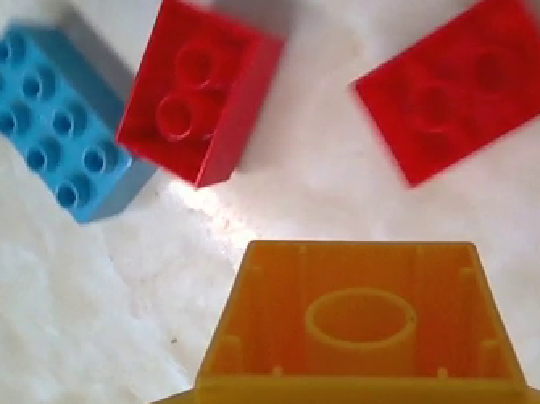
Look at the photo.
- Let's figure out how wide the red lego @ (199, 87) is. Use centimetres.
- 3.7 centimetres
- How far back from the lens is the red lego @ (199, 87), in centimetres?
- 18.1 centimetres
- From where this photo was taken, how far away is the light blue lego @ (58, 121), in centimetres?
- 19.9 centimetres
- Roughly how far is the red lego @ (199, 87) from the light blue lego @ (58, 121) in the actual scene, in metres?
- 0.052 metres
